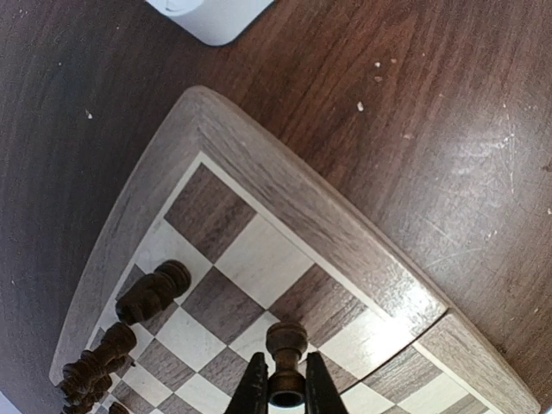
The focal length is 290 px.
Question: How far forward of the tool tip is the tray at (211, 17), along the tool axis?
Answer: 0.052 m

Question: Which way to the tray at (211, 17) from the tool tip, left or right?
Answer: Left

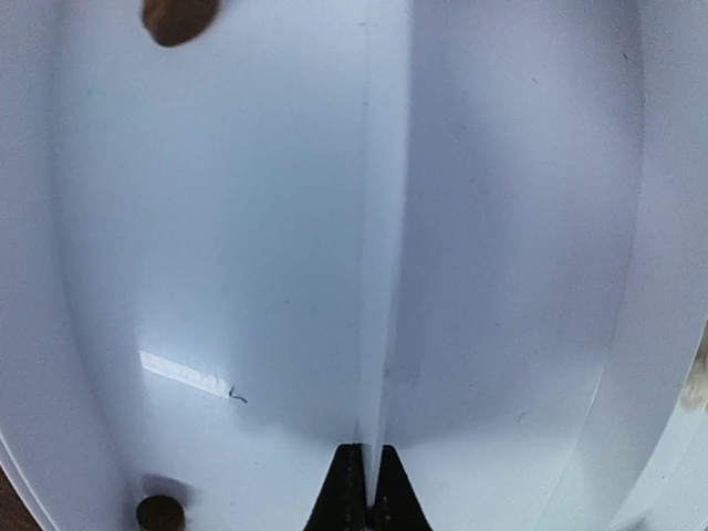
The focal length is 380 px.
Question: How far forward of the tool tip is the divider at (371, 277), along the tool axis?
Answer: 0.014 m

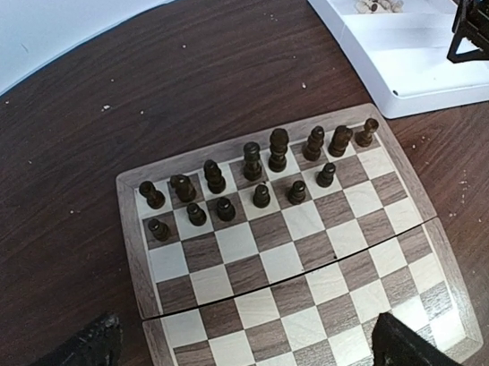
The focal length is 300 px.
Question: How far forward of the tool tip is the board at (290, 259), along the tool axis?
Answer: 0.132 m

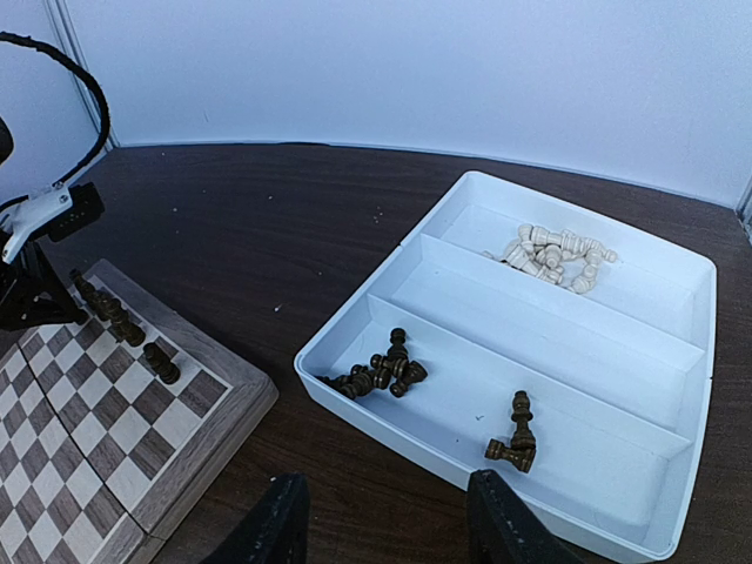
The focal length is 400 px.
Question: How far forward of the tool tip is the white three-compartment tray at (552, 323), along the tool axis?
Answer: 0.201 m

